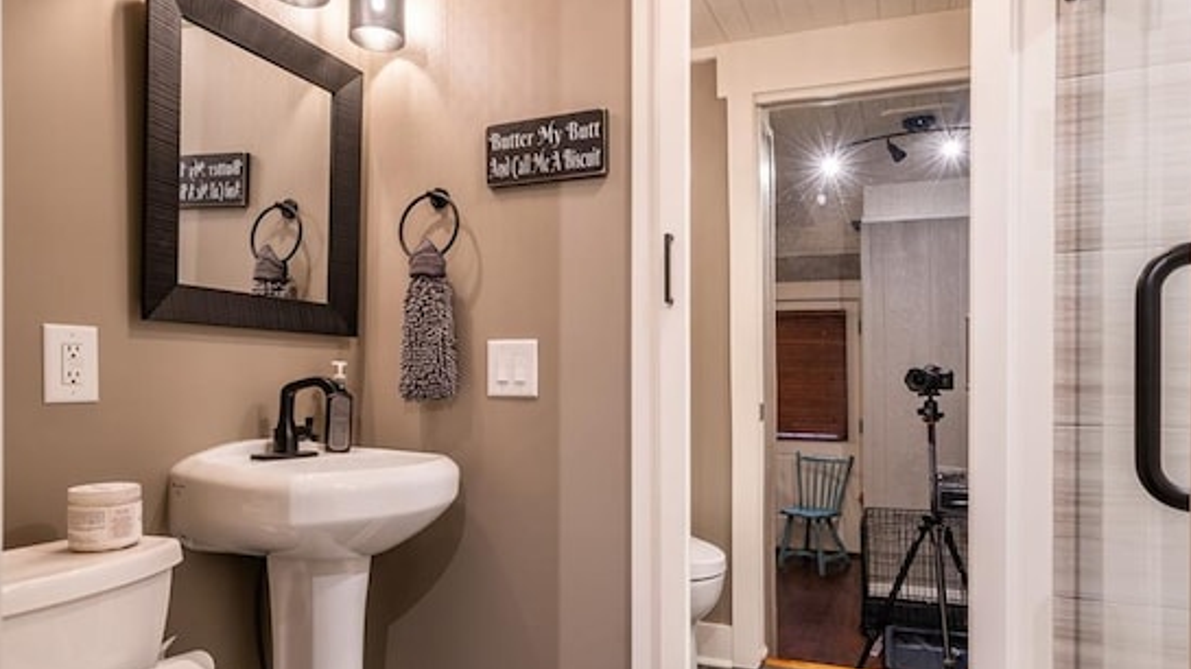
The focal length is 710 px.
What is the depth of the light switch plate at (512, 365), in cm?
167.4
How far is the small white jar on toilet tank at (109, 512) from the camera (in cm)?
112.3
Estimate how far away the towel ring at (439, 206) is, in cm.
174.2
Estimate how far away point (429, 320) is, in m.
1.682
